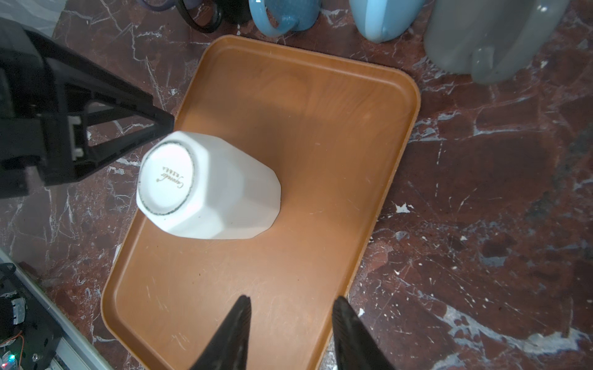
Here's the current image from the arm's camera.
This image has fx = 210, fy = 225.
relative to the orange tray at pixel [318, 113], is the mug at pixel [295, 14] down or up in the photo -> up
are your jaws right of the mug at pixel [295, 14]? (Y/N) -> N
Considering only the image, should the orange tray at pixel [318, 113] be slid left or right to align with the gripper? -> left
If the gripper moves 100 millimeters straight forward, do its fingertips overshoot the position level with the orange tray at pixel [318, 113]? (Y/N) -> N
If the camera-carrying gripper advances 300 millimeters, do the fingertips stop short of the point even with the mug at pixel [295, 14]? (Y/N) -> N
